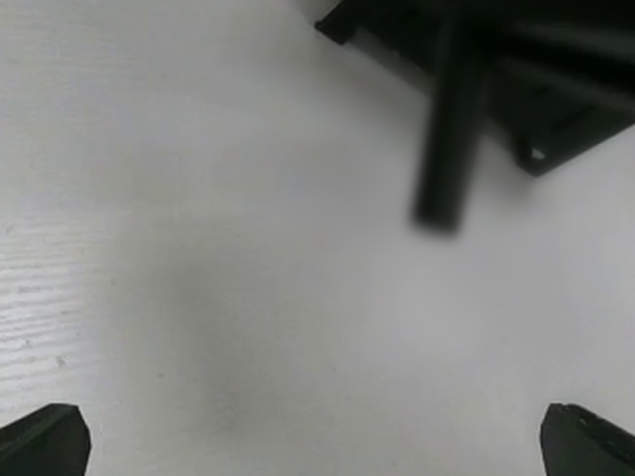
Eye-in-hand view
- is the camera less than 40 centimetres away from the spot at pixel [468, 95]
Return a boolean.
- true
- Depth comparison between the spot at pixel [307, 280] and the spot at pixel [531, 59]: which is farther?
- the spot at pixel [307, 280]
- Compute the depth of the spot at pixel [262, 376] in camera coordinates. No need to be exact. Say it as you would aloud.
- thirty-three centimetres
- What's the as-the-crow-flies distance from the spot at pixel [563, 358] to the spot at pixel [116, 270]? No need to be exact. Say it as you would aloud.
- twenty-nine centimetres
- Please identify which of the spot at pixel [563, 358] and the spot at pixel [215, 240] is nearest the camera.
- the spot at pixel [215, 240]
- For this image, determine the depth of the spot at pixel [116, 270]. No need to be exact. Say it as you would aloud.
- thirty-one centimetres
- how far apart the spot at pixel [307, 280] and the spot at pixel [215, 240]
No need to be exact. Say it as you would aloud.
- five centimetres
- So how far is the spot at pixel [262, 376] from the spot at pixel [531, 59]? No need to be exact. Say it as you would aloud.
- seventeen centimetres
